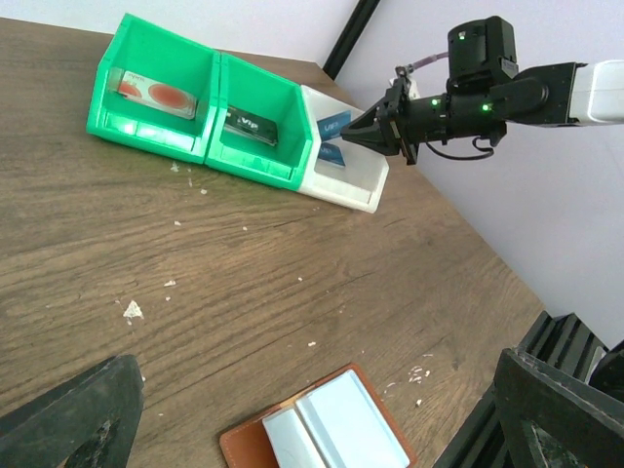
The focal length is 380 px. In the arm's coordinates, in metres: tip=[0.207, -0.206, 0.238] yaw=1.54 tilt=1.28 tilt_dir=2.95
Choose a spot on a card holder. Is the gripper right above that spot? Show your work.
Card holder: pixel (246, 444)
Spot straight below the gripper: below the image
Gap right in the image ≈ 0.052 m
Gap up in the image ≈ 0.055 m
Image right, in the arm's axes = (cos(yaw), sin(yaw)) = (cos(1.54), sin(1.54)) = (0.031, 1.000)
Image up, in the arm's axes = (-sin(yaw), cos(yaw)) = (-1.000, 0.031)
Move = gap right × image right + gap up × image up = 0.052 × (0.031, 1.000) + 0.055 × (-1.000, 0.031) = (-0.053, 0.054) m
New position = tip + move = (0.207, -0.206) + (-0.053, 0.054) = (0.154, -0.152) m
Length of the move = √((-0.053)² + 0.054²) = 0.076 m
Lined up (within 0.02 m)? 0.076 ≥ 0.02, so no
